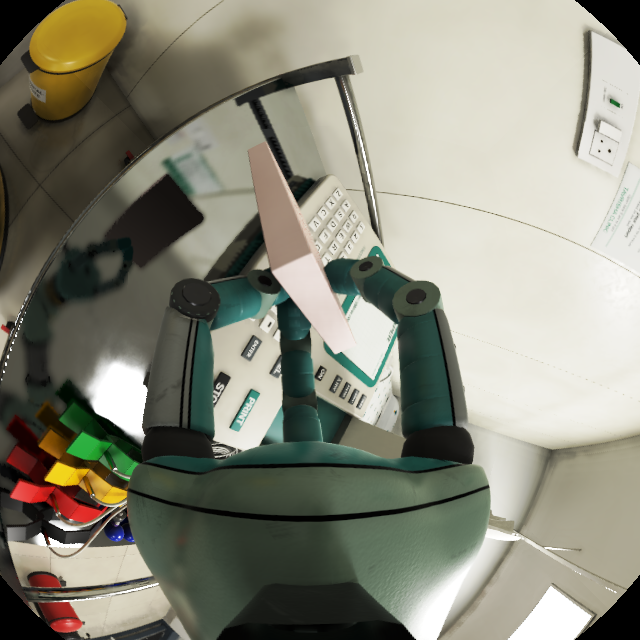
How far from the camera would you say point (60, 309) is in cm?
12.1

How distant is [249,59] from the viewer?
0.29 meters

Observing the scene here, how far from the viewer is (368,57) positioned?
232mm

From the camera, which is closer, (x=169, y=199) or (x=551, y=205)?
(x=169, y=199)

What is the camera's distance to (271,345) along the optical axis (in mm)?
289

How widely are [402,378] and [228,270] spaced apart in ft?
0.85

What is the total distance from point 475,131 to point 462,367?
1.05 metres

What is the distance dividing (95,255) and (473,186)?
0.57 metres

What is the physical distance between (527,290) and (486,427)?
201.0cm

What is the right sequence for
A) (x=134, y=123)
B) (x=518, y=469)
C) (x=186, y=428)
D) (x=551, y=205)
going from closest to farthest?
(x=186, y=428) < (x=551, y=205) < (x=134, y=123) < (x=518, y=469)

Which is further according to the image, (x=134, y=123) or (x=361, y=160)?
(x=134, y=123)

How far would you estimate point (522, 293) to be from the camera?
49.8 centimetres

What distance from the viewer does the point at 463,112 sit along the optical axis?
0.25 m

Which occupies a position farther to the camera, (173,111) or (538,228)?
(173,111)

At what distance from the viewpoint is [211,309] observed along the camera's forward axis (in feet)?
0.25

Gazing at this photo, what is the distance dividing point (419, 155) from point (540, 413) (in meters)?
1.57

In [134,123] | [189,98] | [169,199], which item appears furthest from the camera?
[134,123]

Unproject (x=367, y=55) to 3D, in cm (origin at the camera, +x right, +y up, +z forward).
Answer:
(7.8, 43.2, 22.9)

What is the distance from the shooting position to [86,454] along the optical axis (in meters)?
0.12

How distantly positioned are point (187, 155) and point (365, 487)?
272mm

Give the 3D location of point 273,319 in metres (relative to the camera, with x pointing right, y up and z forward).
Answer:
(-0.054, 0.001, 0.284)

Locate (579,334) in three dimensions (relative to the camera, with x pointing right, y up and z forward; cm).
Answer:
(77.9, -4.4, 44.3)

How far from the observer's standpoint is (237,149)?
22.2 cm
